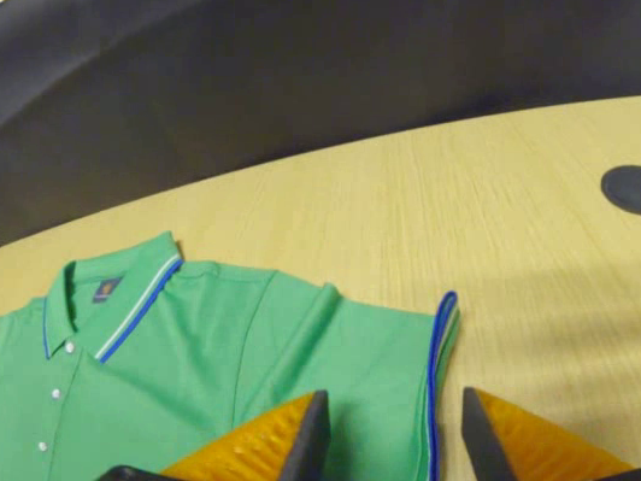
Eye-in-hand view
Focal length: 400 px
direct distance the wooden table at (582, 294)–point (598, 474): 4.4 inches
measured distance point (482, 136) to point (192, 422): 11.7 inches
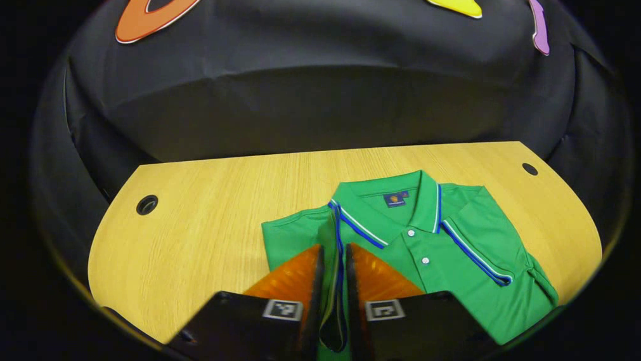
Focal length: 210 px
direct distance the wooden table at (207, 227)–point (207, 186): 3.7 inches
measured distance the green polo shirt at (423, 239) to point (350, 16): 14.0 inches
